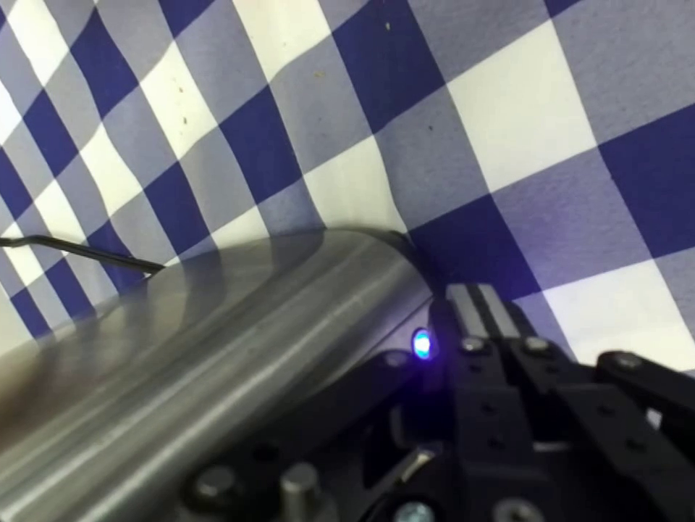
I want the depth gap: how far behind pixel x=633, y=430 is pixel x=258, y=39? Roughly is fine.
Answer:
about 16 centimeters
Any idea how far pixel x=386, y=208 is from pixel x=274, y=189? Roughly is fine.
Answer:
about 6 centimeters
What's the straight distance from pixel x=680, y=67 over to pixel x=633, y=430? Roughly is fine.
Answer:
about 13 centimeters
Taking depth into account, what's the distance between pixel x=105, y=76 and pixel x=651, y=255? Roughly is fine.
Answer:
about 30 centimeters
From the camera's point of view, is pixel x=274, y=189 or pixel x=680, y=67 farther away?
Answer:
pixel x=274, y=189
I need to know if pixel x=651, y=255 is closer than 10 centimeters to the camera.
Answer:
no
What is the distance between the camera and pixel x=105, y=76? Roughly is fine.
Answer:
about 31 centimeters
